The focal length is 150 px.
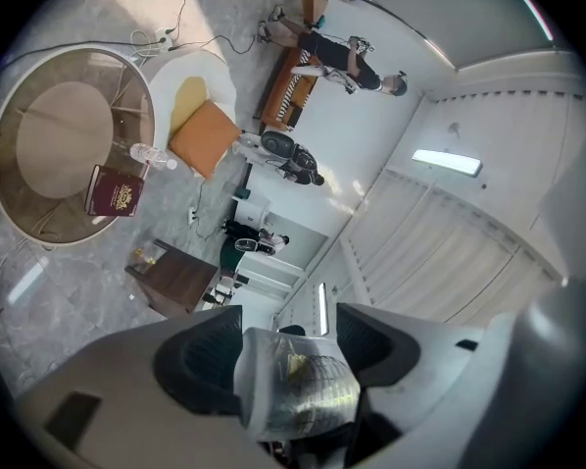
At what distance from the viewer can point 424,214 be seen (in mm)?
1709

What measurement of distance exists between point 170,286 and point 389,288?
2.61 metres

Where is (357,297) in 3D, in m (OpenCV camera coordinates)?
(1.055, 1.044, 2.221)

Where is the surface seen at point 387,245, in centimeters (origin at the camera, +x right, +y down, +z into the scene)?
(160.4, 19.6, 226.2)

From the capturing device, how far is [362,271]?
2.64 metres

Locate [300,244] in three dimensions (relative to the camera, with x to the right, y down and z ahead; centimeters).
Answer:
(21.4, 30.0, 425.8)

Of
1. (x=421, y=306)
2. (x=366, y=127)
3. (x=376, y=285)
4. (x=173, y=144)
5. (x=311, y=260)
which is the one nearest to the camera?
(x=173, y=144)

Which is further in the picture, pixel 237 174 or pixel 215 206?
pixel 237 174

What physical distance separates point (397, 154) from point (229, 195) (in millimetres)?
3606

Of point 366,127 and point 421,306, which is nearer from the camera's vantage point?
point 421,306

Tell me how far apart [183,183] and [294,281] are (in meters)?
4.58

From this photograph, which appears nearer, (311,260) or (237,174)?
(237,174)

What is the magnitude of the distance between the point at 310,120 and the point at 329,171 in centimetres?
115.1

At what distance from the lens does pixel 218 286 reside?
1435mm

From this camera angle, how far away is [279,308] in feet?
19.54

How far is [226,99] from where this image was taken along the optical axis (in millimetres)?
901

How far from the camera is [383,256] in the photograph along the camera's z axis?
2.27 meters

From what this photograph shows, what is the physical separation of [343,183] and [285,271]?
315.6cm

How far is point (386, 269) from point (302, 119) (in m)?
3.20

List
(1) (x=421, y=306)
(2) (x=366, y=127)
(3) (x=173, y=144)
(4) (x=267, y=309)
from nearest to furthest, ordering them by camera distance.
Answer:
1. (3) (x=173, y=144)
2. (1) (x=421, y=306)
3. (2) (x=366, y=127)
4. (4) (x=267, y=309)

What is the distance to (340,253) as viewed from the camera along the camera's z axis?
3.60 metres

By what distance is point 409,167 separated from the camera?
222.7 centimetres

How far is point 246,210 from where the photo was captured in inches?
124.84
